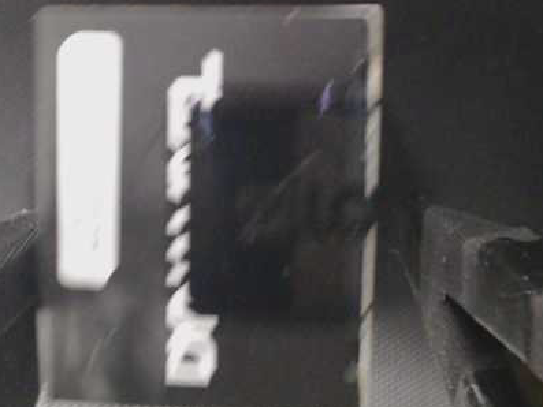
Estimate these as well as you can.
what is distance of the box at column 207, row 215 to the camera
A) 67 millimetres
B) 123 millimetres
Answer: B
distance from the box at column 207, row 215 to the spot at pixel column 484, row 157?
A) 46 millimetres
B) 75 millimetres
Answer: B
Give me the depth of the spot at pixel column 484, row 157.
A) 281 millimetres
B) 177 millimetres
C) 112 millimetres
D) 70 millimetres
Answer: B
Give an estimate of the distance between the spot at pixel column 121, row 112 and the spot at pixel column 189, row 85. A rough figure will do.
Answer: 10 millimetres
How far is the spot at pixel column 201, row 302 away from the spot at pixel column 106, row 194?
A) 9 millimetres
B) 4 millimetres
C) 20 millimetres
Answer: C
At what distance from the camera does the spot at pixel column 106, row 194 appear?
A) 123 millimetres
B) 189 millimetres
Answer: A
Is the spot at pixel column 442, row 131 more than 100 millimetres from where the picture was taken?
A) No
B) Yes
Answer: B
